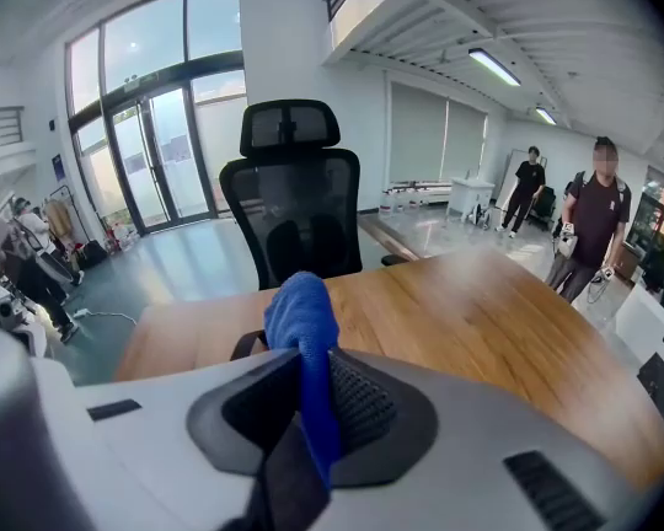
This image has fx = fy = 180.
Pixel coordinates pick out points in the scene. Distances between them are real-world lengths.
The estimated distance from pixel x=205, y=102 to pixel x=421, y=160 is 4.26 m.
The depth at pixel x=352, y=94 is 2.40 m.
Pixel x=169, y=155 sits 2.18 m from the camera.
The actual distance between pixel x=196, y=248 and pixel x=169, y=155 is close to 1.80 m.
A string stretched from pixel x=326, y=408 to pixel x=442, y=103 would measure 5.09 m.
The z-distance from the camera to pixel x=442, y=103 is 2.90 m.
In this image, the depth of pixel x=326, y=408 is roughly 0.09 m.
